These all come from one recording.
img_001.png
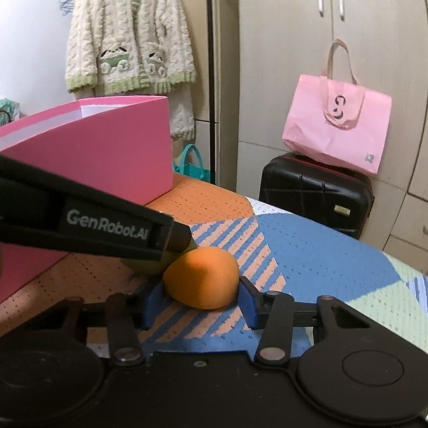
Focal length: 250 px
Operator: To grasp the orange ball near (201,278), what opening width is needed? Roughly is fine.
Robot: 5cm.
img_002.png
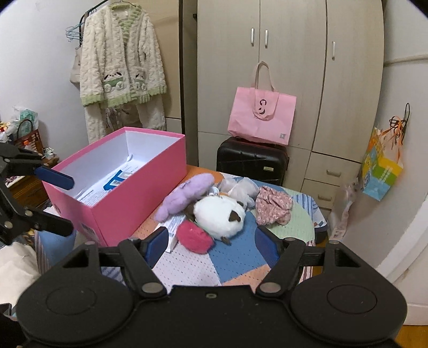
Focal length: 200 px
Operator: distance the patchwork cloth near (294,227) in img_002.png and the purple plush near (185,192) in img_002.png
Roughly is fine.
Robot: 22cm.
